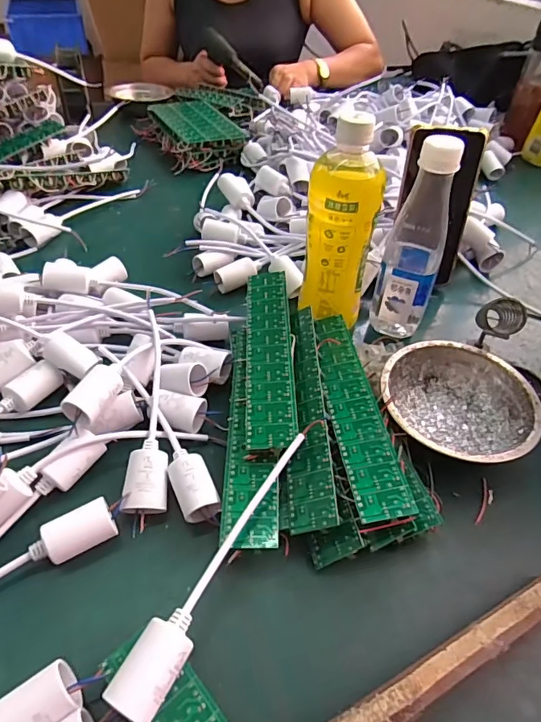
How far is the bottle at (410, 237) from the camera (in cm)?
45.0
